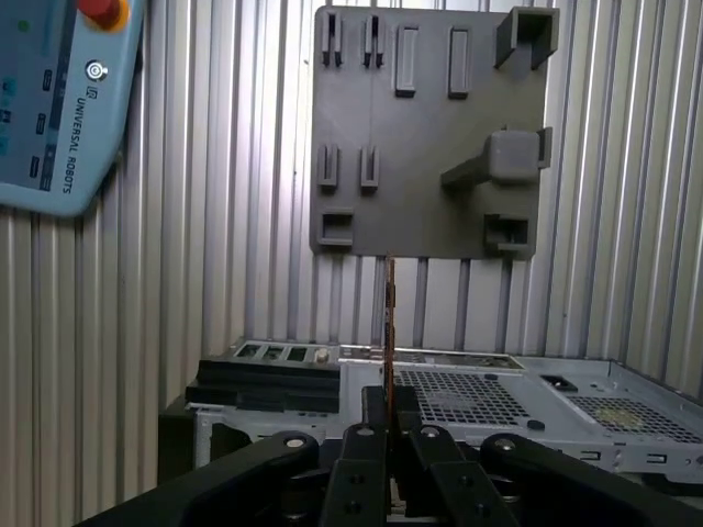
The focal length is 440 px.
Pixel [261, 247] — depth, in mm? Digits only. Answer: 395
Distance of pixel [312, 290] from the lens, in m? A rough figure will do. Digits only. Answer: 0.40
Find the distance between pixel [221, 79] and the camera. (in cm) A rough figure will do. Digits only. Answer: 38
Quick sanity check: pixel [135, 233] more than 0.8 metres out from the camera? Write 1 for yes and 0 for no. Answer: 0
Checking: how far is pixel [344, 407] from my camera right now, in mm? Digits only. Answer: 262
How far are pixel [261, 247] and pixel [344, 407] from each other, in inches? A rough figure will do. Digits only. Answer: 7
